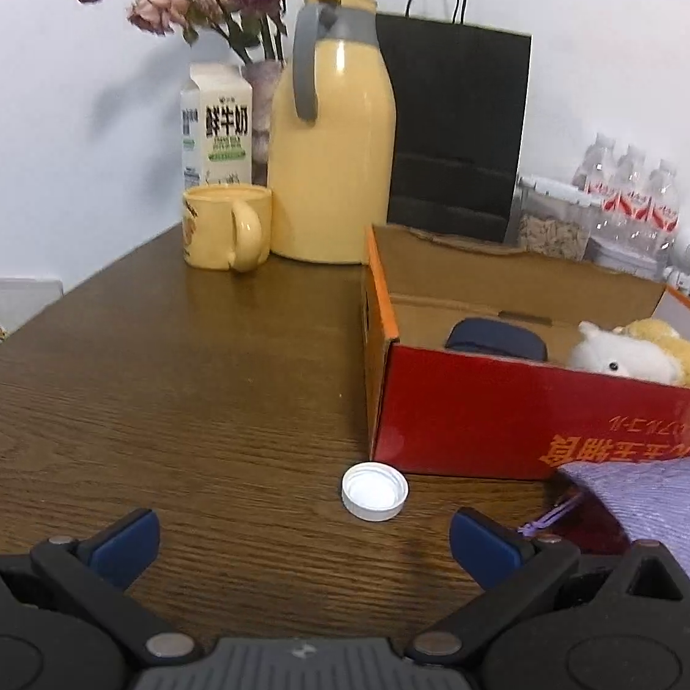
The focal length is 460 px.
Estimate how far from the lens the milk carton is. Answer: It's 485 mm away.
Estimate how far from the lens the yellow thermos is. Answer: It's 412 mm away.
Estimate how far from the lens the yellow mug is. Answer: It's 419 mm away.
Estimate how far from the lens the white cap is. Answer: It's 200 mm away.
